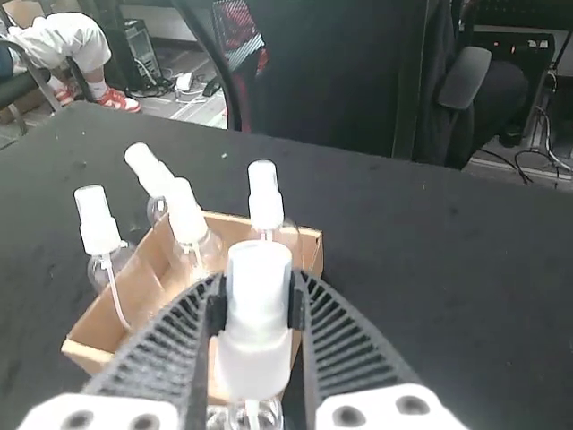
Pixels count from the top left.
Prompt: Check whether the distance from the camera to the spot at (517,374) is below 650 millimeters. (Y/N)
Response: Y

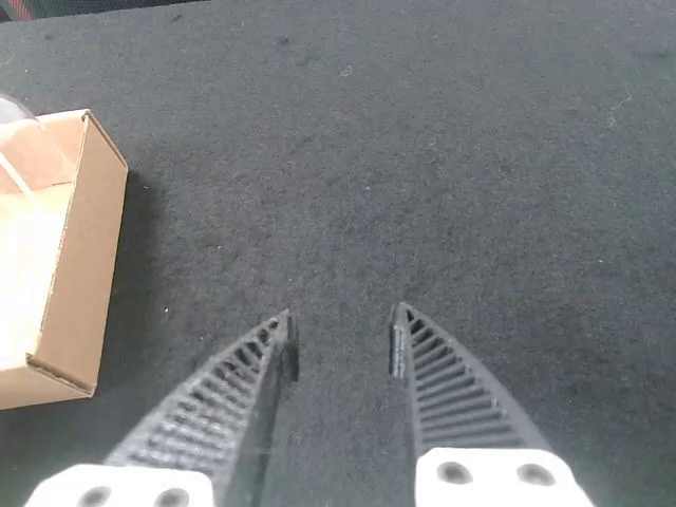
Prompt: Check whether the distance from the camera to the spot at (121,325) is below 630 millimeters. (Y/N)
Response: Y

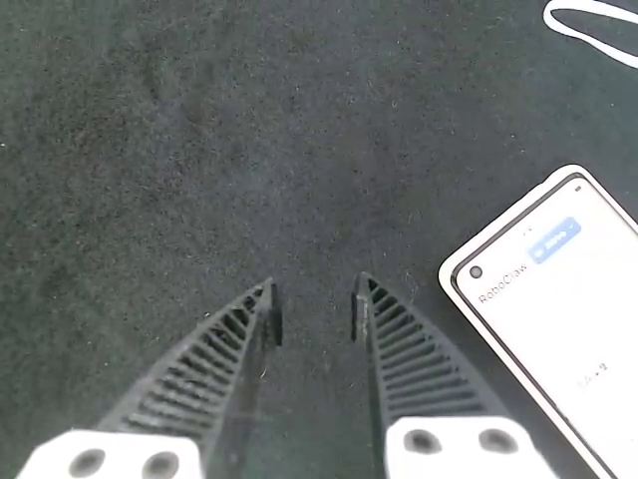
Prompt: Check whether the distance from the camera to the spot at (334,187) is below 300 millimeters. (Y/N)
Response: Y

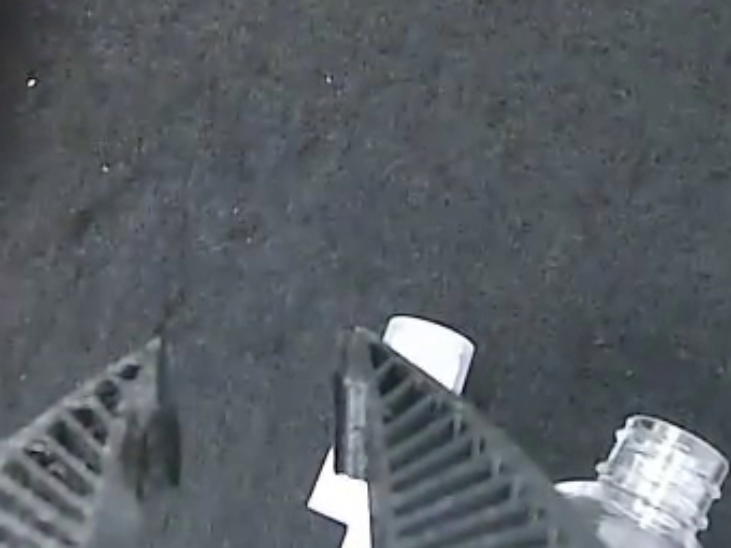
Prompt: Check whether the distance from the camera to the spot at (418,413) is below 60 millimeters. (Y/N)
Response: N

